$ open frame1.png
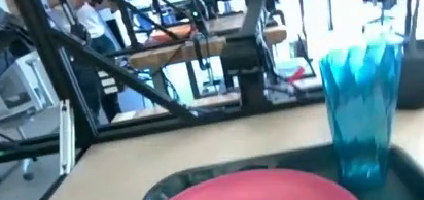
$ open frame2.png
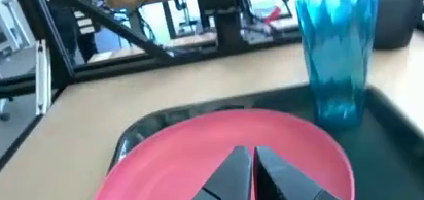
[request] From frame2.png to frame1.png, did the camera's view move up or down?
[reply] up
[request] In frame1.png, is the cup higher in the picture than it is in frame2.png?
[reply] no
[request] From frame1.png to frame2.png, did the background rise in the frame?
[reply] yes
